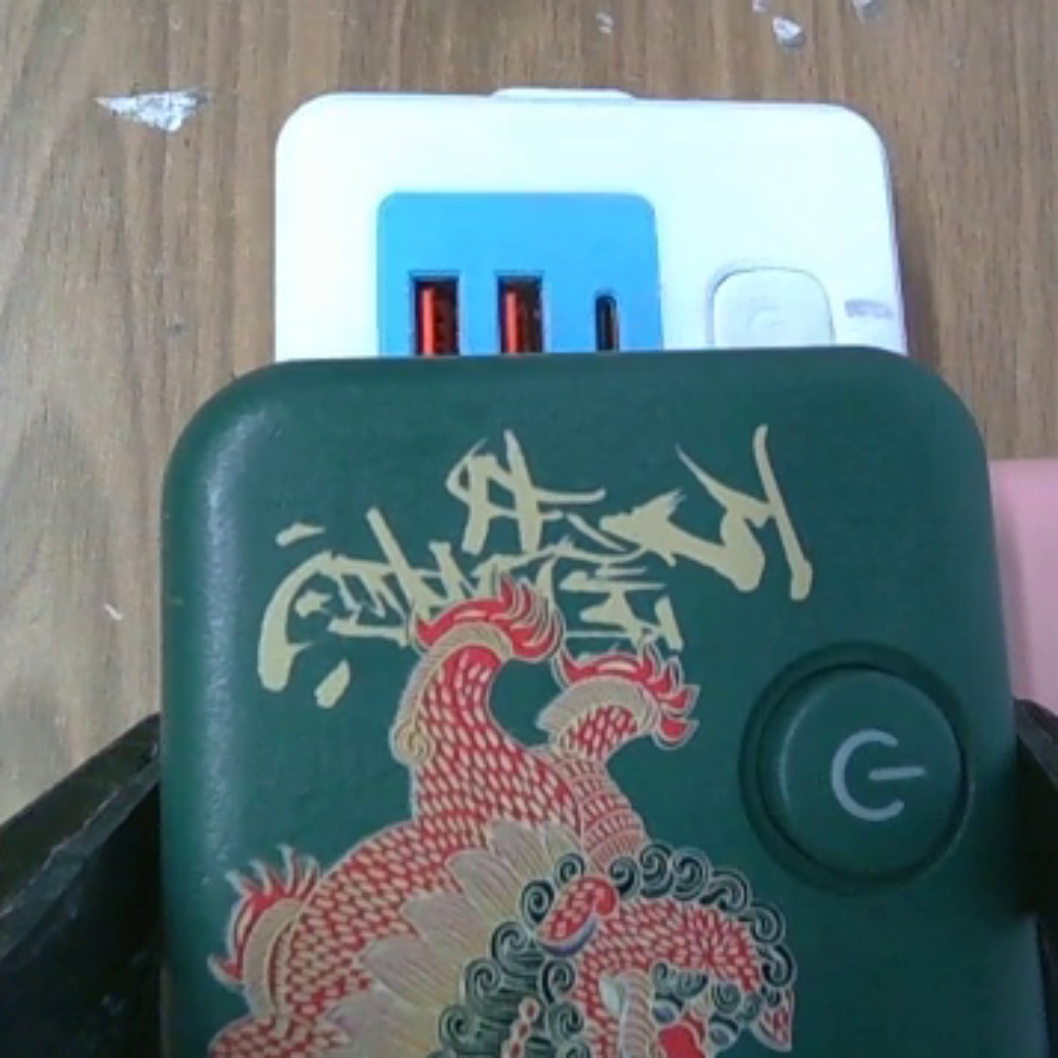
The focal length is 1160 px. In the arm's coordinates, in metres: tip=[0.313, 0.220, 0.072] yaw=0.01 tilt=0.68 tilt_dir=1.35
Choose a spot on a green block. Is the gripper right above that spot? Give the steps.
Green block: pixel (588, 686)
Where the gripper would land: (594, 779)
Error right in the picture ≈ -0.005 m
Error up in the picture ≈ 0.009 m
Picture right, in the arm's axes = (cos(yaw), sin(yaw)) = (cos(0.01), sin(0.01)) = (1.000, 0.010)
Picture up, in the arm's axes = (-sin(yaw), cos(yaw)) = (-0.010, 1.000)
Move = error right * picture right + error up * picture up = -0.005 * (1.000, 0.010) + 0.009 * (-0.010, 1.000) = (-0.005, 0.009) m
New position = tip + move = (0.313, 0.220) + (-0.005, 0.009) = (0.308, 0.229) m
Length of the move = sqrt((-0.005)^2 + 0.009^2) = 0.010 m
Lined up (within 0.02 m)? 0.010 < 0.02, so yes
